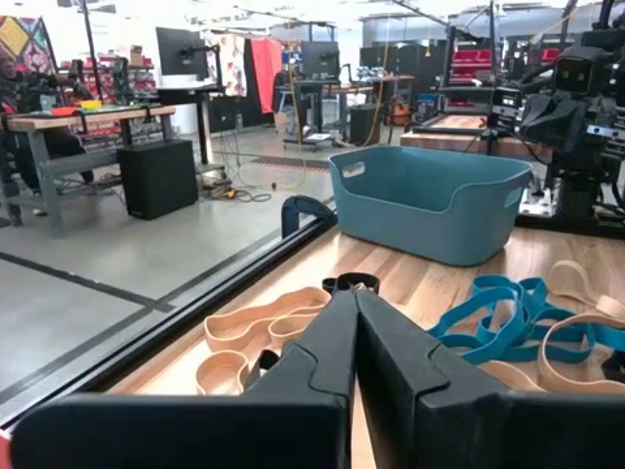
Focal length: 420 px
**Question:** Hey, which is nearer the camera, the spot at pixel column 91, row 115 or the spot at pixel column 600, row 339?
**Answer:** The spot at pixel column 600, row 339

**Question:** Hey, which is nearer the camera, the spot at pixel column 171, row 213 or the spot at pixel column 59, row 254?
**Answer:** The spot at pixel column 59, row 254

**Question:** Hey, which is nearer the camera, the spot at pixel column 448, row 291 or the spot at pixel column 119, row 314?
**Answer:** The spot at pixel column 448, row 291

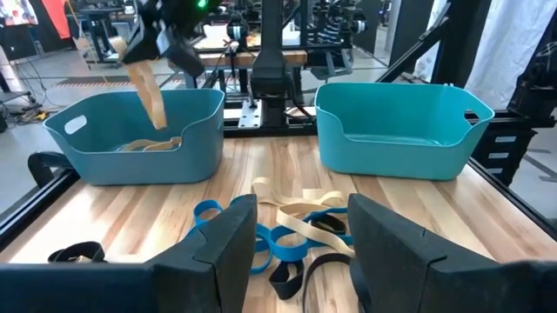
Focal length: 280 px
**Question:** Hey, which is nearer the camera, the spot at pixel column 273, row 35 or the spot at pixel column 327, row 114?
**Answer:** The spot at pixel column 327, row 114

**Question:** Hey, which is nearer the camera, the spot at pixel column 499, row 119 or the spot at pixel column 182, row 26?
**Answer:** The spot at pixel column 182, row 26

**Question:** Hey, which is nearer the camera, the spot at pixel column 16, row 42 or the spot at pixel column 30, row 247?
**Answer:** The spot at pixel column 30, row 247

